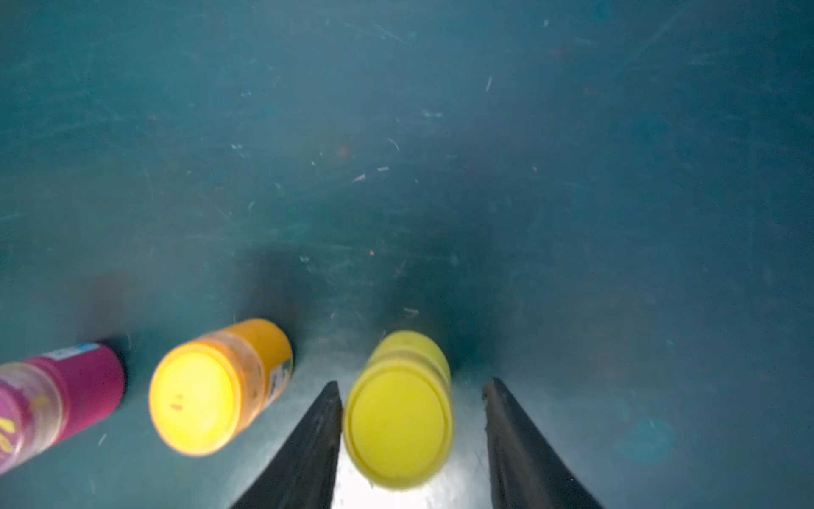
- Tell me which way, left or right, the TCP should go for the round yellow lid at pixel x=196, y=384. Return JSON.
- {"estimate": "left"}
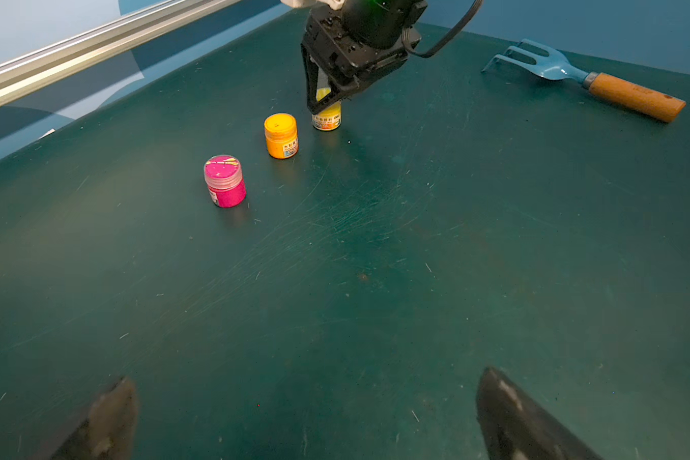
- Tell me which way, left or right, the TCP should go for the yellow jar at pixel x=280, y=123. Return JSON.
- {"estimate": "left"}
